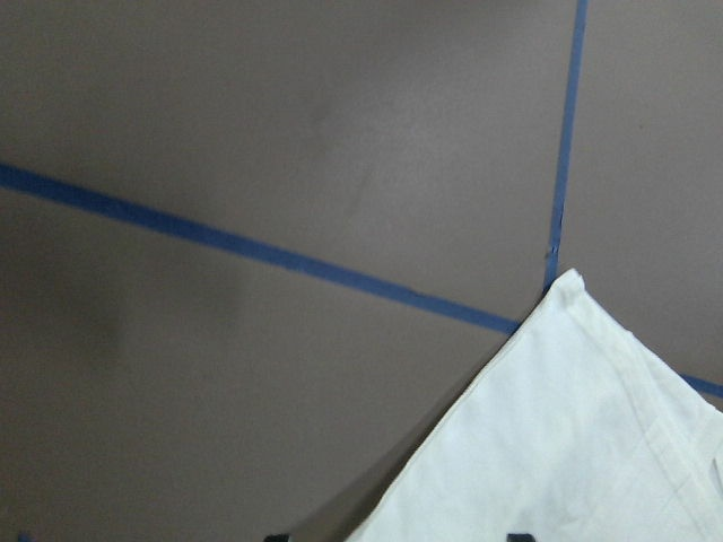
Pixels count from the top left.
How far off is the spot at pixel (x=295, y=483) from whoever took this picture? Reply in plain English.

From the lens, the spot at pixel (x=295, y=483) is about 25.5 centimetres away.

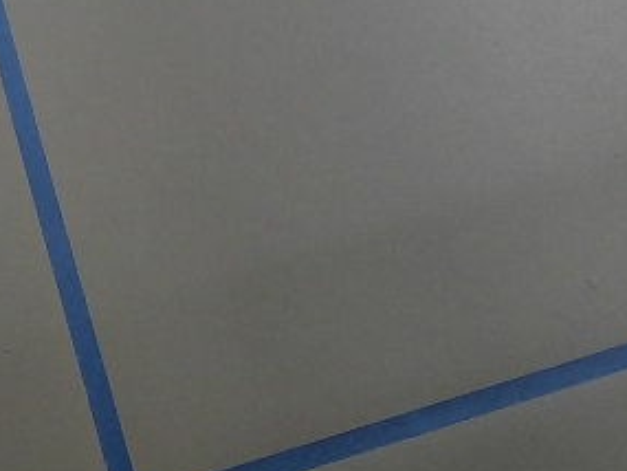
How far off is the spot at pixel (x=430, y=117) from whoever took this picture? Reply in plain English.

From the lens, the spot at pixel (x=430, y=117) is about 44.9 centimetres away.

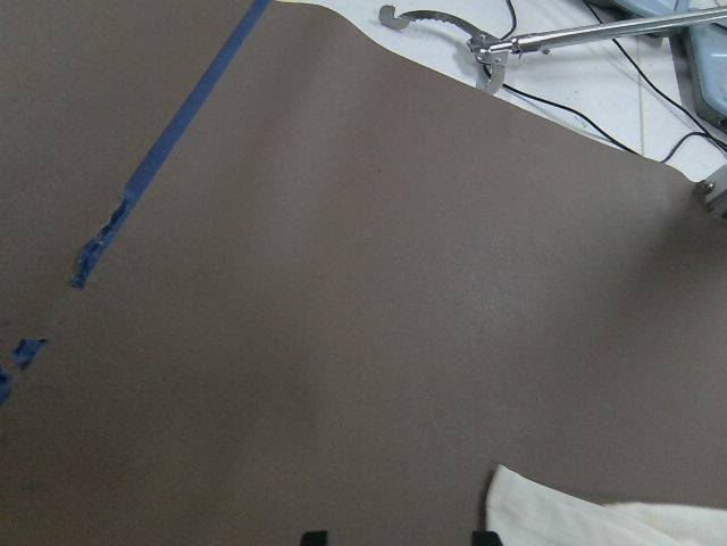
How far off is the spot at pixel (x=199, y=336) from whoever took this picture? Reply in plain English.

From the lens, the spot at pixel (x=199, y=336) is about 25.2 centimetres away.

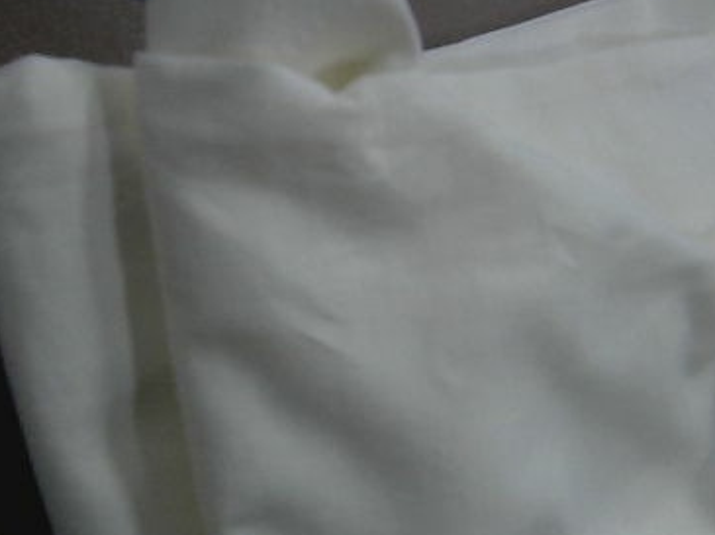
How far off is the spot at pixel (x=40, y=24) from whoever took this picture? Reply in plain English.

From the lens, the spot at pixel (x=40, y=24) is about 14.9 centimetres away.

